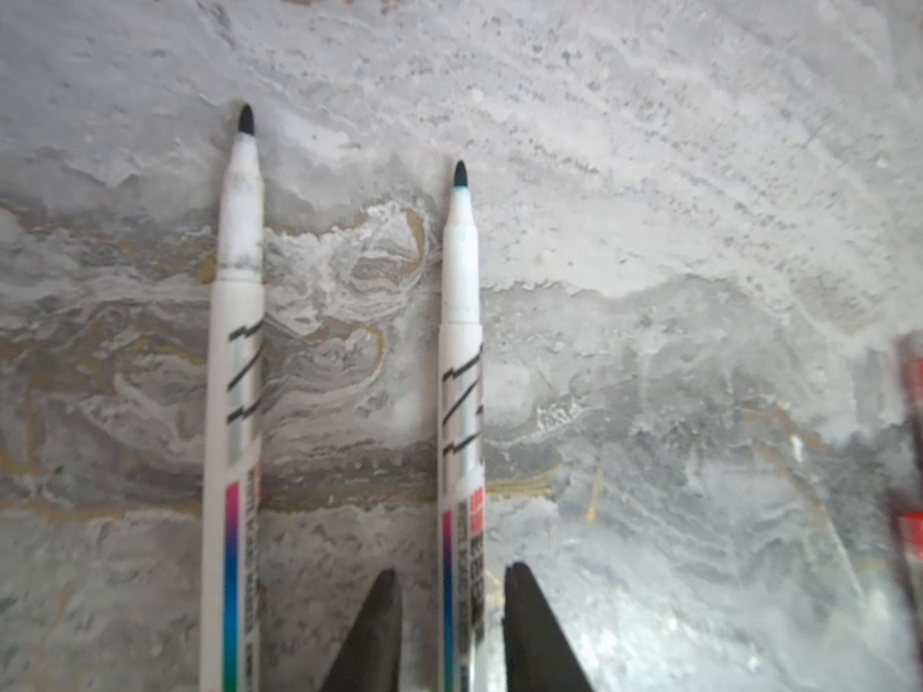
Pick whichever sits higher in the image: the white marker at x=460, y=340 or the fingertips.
The white marker at x=460, y=340.
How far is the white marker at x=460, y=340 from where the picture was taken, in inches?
About 4.0 inches.
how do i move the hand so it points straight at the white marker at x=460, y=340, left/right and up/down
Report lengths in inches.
Right by 0.1 inches and up by 1.5 inches.
